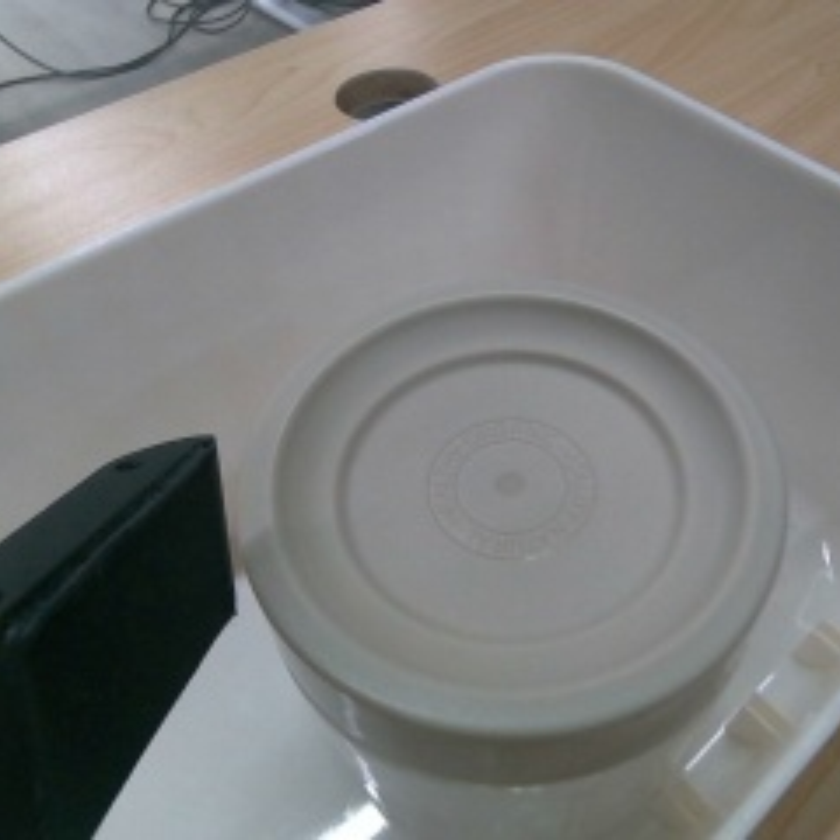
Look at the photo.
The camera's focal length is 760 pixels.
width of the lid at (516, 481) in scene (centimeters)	7.4
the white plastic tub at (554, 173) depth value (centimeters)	19.9
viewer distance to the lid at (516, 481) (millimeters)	114
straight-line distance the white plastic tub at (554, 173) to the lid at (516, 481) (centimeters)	11.3
